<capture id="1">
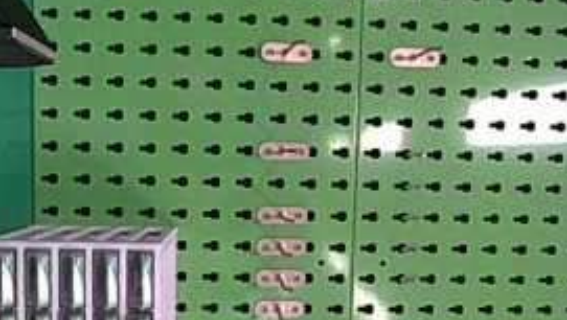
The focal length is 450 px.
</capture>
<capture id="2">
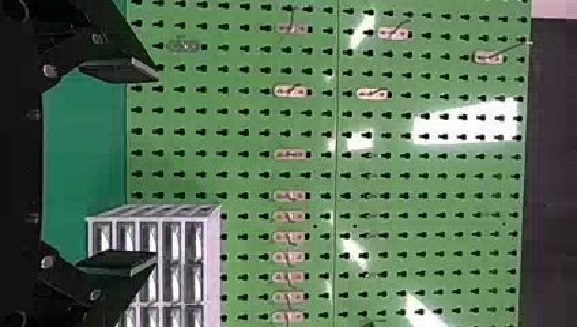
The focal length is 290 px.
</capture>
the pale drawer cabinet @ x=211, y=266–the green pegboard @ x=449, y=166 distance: 61 cm
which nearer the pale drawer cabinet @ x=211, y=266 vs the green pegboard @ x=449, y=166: the pale drawer cabinet
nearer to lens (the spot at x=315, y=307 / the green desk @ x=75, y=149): the green desk @ x=75, y=149
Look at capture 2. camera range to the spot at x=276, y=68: 69 cm
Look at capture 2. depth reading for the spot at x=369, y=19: 71 cm
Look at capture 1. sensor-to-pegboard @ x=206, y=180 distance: 71 cm
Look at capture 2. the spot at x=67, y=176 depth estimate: 48 cm
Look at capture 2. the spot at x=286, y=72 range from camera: 72 cm
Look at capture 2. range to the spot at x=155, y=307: 55 cm
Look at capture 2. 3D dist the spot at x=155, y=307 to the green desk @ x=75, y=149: 32 cm
